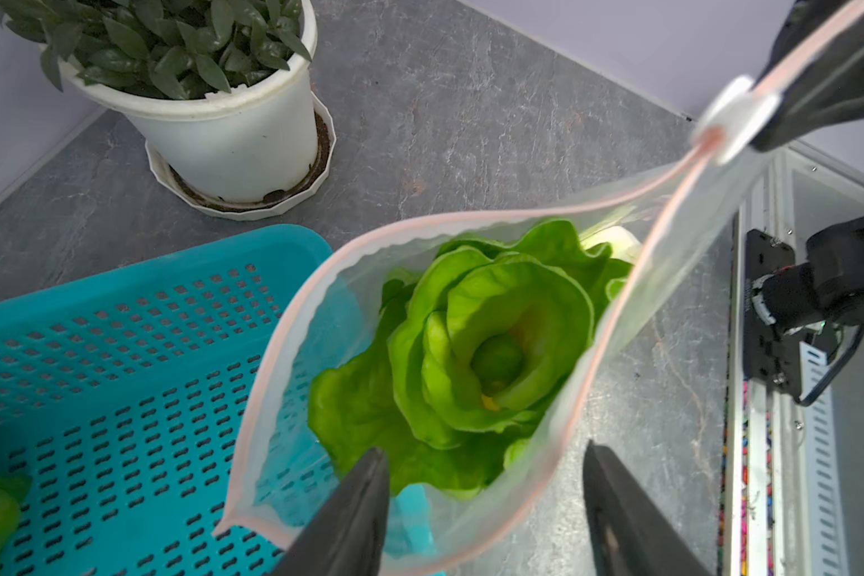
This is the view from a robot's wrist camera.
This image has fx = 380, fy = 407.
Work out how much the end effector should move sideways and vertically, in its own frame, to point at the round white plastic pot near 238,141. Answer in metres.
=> 0.187 metres to the left / 0.031 metres up.
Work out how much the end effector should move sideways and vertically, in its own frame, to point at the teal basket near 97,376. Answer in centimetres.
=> 27.4 centimetres to the left / 10.5 centimetres down.
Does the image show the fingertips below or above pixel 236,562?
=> Above.
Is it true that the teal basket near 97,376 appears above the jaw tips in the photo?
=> Yes.
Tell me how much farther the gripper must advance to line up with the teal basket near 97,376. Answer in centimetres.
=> 14.1 centimetres.
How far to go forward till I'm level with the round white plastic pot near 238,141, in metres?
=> 0.236 metres.
